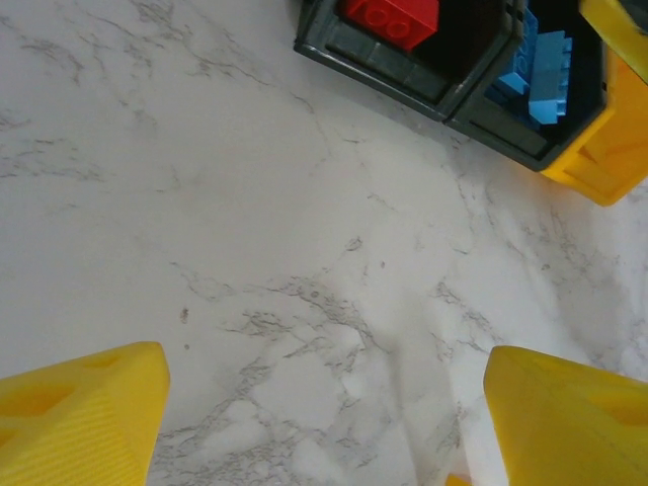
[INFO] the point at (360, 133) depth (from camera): 11 in
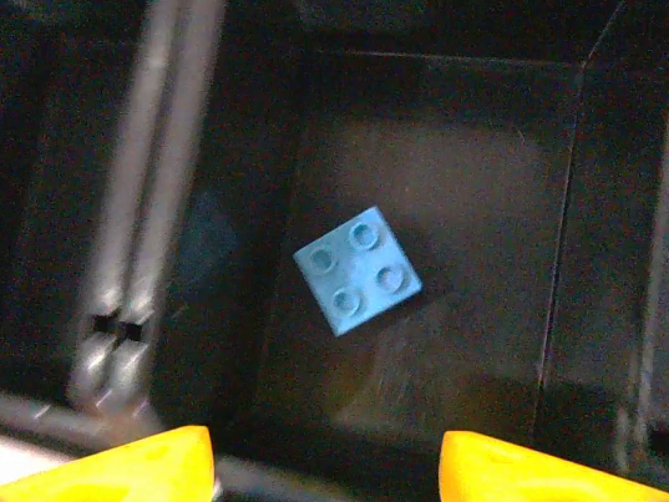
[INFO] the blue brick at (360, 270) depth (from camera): 6 in
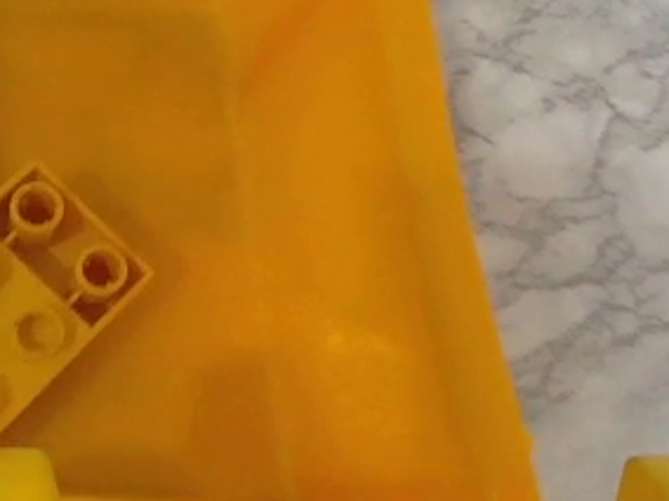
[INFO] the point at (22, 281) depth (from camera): 6 in
